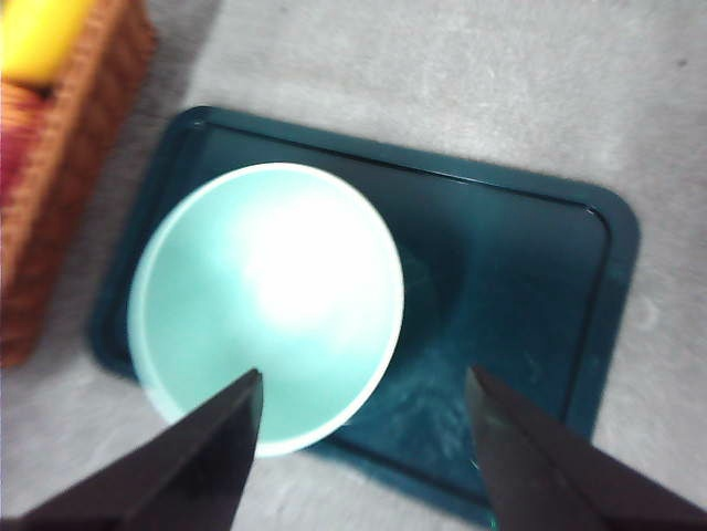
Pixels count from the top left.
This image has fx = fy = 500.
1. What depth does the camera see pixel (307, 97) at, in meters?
0.291 meters or so.
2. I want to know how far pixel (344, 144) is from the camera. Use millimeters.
Estimated at 273 millimeters.
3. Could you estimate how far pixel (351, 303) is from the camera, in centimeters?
About 25.2 centimeters.
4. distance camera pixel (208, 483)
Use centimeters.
9.0 centimeters, roughly.
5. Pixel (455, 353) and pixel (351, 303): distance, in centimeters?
Looks like 5.7 centimeters.
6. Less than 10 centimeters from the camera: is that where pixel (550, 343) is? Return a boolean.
False
